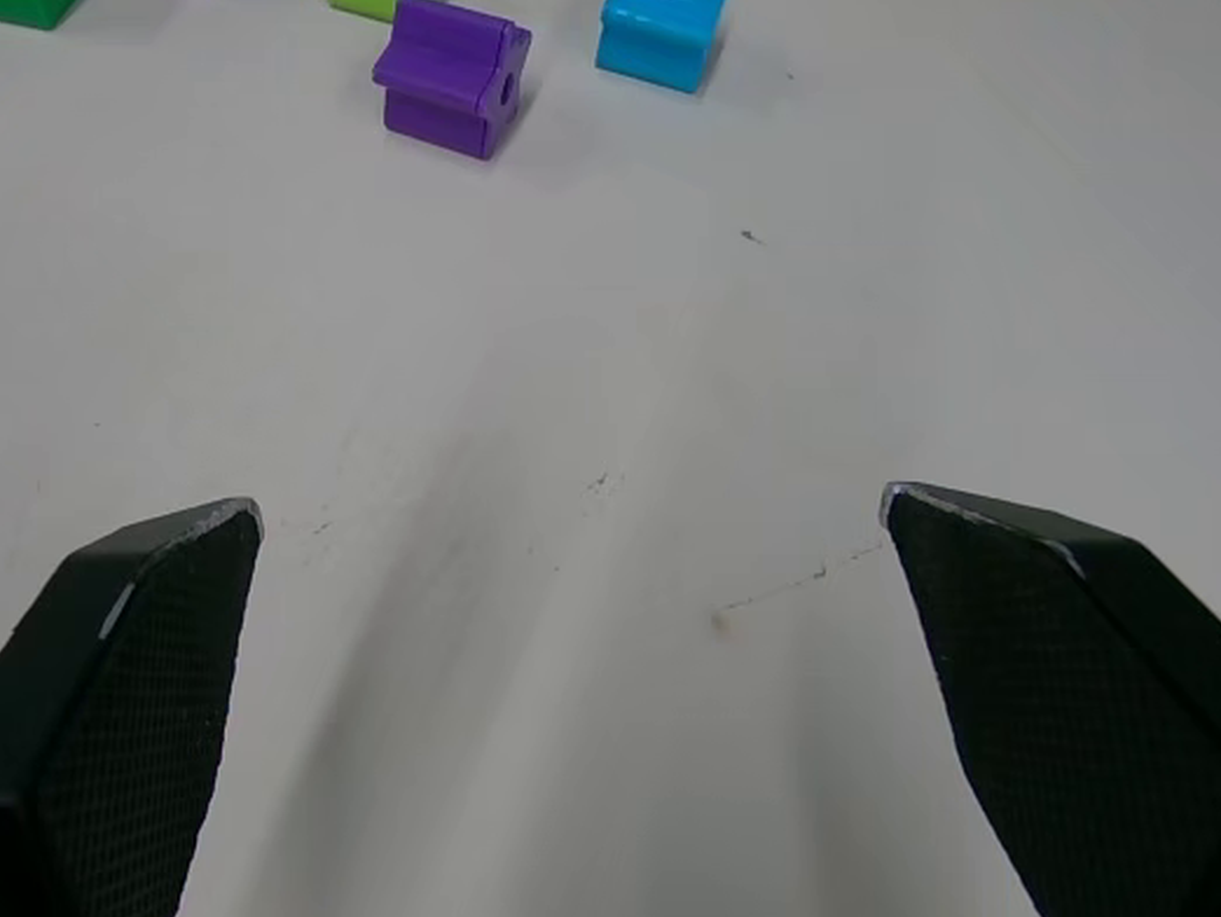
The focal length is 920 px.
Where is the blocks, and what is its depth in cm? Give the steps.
Pixel: (452, 66)
Edge pixels: (382, 56), (519, 96)
Size in pixels = sqrt((519 - 382)**2 + (96 - 56)**2) = 143 px
True size ~ 3.8 cm
Distance from the camera = focal length * true size / size in pixels = 920 * 3.8 / 143 = 24.4 cm
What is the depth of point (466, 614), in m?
0.171
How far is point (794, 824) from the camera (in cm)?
15.2
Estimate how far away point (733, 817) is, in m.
0.153
